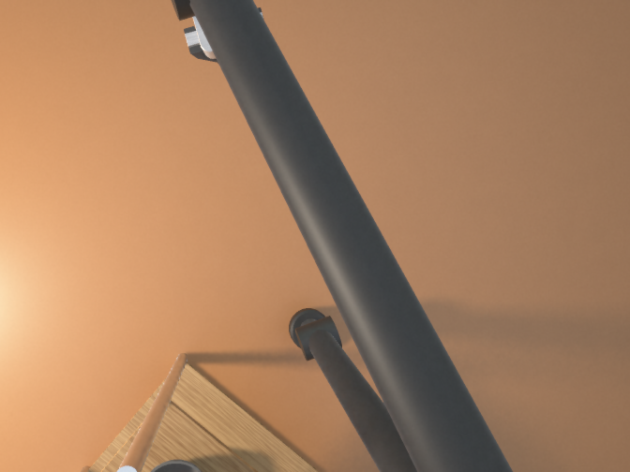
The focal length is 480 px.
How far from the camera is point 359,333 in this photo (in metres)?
0.27

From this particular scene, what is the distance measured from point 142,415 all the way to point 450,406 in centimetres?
75.9

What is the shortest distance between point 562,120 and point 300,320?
672 millimetres

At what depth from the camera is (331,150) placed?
1.010 feet

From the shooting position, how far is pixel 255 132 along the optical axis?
1.058ft

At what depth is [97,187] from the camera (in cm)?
86.9

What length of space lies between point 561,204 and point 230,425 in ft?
2.57

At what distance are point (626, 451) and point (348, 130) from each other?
0.85 m

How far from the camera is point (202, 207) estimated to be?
2.956 feet

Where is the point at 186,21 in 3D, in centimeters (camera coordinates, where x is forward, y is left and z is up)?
(90.6, 24.6, 41.0)

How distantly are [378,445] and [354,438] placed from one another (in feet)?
1.58

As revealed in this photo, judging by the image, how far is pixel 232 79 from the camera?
331 mm

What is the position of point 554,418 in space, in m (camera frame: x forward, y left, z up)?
(1.005, -0.474, -0.363)

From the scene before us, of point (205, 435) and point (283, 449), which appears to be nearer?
point (205, 435)

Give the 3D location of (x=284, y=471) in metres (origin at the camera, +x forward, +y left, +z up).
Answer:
(0.902, 0.058, -0.440)

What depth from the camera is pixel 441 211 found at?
3.212 feet

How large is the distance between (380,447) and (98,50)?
0.83 m

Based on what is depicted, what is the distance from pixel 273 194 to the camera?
0.92 metres

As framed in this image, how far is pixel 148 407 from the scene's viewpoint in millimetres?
863
